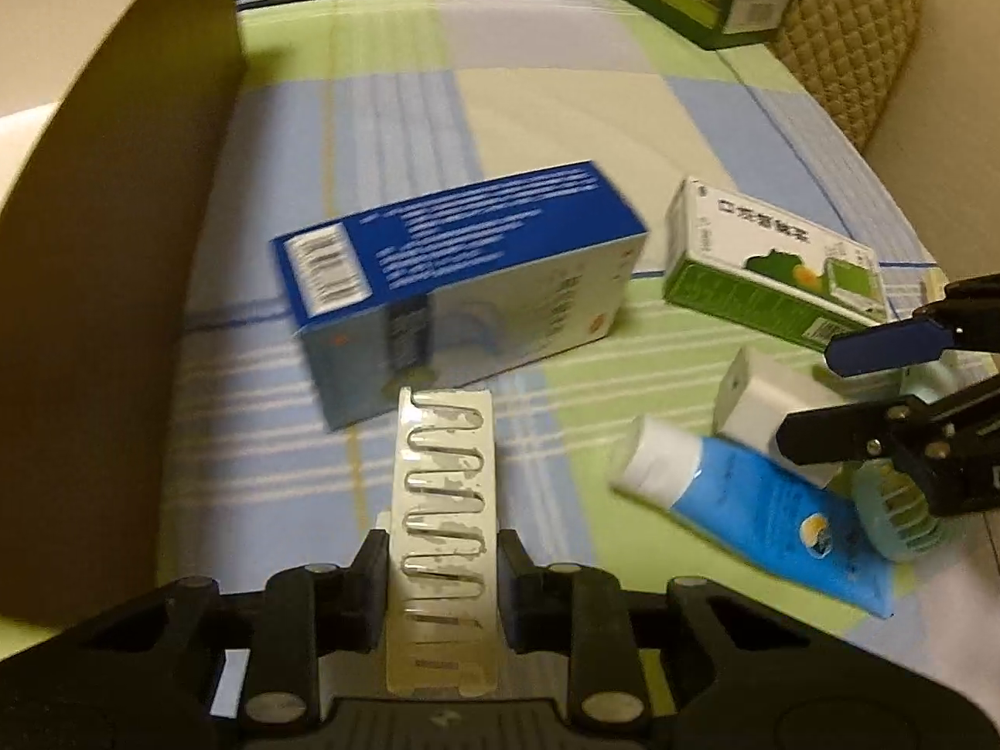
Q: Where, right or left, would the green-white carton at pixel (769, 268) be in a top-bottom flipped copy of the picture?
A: right
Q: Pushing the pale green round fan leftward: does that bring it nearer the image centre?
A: yes
